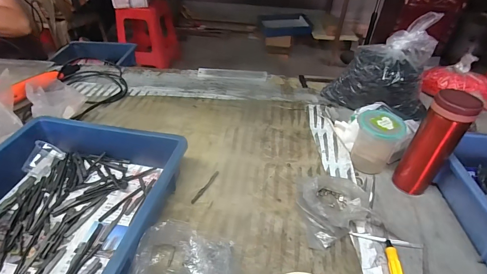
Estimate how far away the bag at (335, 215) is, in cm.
47.2
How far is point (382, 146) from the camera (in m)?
0.503
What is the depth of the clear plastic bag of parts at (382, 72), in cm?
66.4
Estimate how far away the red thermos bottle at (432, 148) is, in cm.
48.0
